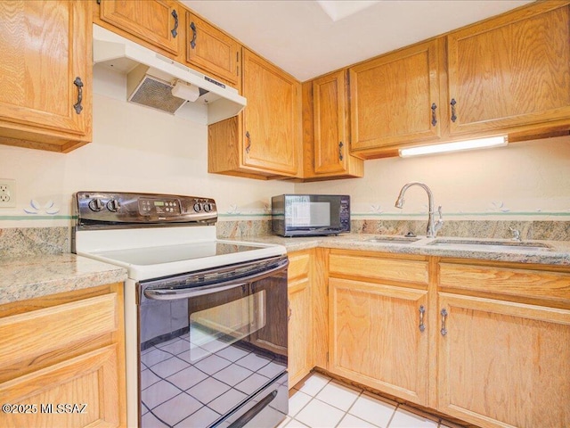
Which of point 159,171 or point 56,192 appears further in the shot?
point 159,171

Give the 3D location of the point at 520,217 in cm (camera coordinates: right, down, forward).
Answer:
(134, 2, 165)

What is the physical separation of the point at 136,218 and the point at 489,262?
1.62m

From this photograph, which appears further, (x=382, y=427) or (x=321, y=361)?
(x=321, y=361)

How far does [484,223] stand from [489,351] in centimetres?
79

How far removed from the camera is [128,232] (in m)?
1.38

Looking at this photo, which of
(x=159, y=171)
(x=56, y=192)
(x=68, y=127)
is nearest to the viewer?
(x=68, y=127)

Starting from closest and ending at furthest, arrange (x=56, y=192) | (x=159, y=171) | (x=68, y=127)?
1. (x=68, y=127)
2. (x=56, y=192)
3. (x=159, y=171)

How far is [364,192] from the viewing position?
2.23 meters

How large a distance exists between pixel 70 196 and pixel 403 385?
1.85 meters

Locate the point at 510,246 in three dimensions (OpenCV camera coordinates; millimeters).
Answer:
(1159, 167, 1487)

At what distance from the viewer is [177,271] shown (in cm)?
98

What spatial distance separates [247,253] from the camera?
4.01 feet

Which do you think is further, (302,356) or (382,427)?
(302,356)

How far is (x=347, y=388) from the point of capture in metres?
1.71

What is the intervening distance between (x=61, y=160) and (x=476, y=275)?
190 centimetres

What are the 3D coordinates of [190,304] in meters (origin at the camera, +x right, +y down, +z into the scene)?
(-0.33, 0.31, 1.00)

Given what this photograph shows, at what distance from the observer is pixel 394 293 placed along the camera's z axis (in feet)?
4.94

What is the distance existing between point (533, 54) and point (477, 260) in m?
1.08

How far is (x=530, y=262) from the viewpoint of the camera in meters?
1.16

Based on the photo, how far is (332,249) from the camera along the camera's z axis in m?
1.72

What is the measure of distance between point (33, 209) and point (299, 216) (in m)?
1.33

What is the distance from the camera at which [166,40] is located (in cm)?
138
